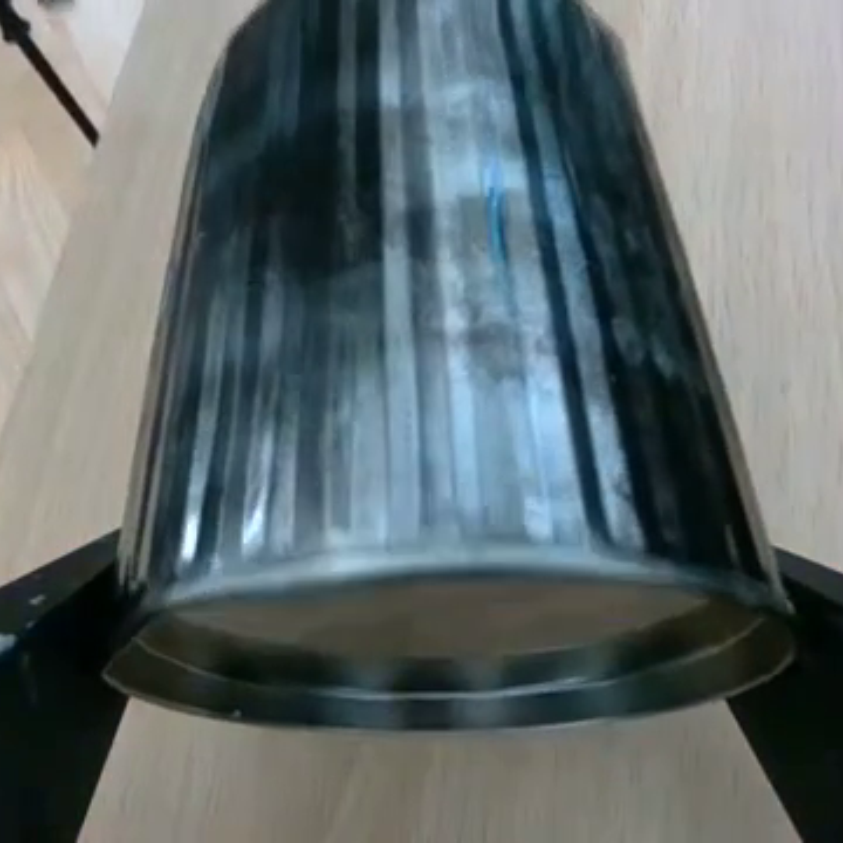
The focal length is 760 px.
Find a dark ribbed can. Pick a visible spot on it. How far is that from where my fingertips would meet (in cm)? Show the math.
Where the fingertips would meet: at (414, 557), depth: about 10.9 cm
Dark ribbed can: at (448, 549), depth: about 6.4 cm
Forward = object depth - fingertip depth = 6.4 - 10.9 = -4.5 cm
Right of the fingertips: about -0.1 cm
Down from the fingertips: about -0.8 cm
Straight-line distance = sqrt(forward^2 + right^2 + down^2) = sqrt((-4.5)^2 + (-0.1)^2 + (-0.8)^2) = 4.6 cm
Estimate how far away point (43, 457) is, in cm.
17.5
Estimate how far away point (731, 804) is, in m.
0.121
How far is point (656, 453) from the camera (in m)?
0.071
